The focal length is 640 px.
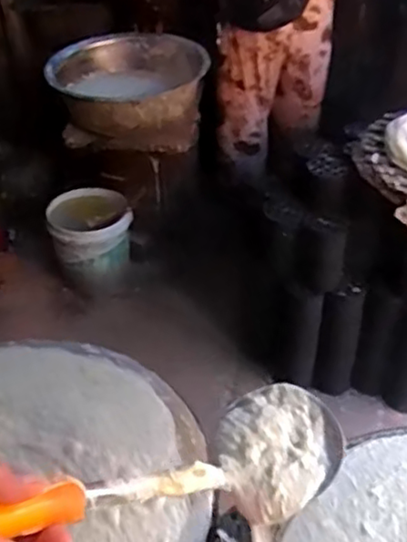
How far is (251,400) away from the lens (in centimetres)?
51.8

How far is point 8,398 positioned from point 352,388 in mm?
1243

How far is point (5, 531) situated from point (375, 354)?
4.862ft

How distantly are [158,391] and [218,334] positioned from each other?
1061 mm

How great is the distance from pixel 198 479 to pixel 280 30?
172.6 centimetres

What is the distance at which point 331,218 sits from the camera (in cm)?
154.3

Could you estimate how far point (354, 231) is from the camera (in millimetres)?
1547

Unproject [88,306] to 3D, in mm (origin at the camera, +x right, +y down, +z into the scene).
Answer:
(-368, 111, 2044)

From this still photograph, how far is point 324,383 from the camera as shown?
1.727m

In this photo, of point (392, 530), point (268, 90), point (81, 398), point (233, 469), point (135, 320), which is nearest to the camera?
point (233, 469)

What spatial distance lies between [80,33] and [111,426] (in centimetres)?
196.8

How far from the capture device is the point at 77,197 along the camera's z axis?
2.095 meters

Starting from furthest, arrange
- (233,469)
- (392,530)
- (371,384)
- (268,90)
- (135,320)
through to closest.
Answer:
(268,90) > (135,320) > (371,384) > (392,530) > (233,469)

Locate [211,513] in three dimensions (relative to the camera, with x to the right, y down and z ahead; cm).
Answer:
(0.6, 22.3, 60.9)

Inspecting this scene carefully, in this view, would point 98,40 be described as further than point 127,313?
Yes

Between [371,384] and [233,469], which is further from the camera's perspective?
[371,384]

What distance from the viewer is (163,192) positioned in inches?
82.78

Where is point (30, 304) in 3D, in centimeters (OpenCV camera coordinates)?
(-56.5, 10.8, 207.5)

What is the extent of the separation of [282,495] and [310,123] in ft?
6.232

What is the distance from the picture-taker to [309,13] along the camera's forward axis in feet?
6.271

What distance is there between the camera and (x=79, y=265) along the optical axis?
200.6cm

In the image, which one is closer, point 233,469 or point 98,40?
point 233,469

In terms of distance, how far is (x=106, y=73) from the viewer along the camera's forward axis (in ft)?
7.337
